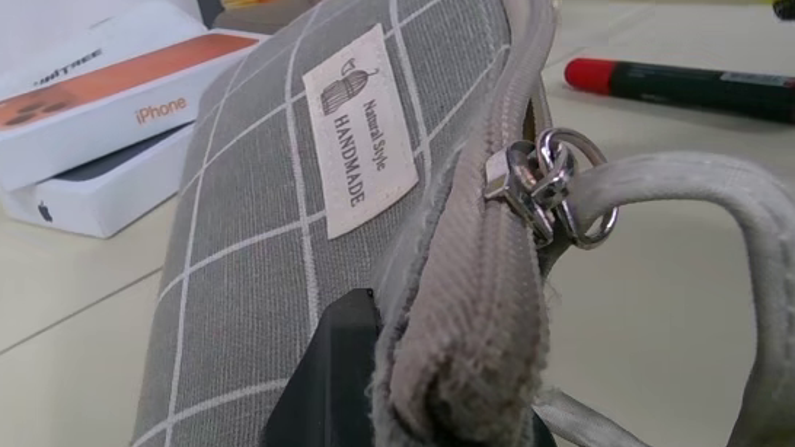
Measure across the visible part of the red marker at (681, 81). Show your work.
Real size ≈ 1.9 cm
Edges: (678, 105), (683, 67)
Size in pixels = sqrt((683 - 678)^2 + (105 - 67)^2) = 38 px
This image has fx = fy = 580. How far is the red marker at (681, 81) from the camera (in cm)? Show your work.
Depth = focal length * real size / size in pixels = 580 * 1.9 / 38 = 29.0 cm
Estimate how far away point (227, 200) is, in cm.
14.5
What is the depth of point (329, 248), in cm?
11.5
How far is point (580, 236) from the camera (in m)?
0.07
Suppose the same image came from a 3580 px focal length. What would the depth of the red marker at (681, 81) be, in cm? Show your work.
Depth = focal length * real size / size in pixels = 3580 * 1.9 / 38 = 179.0 cm
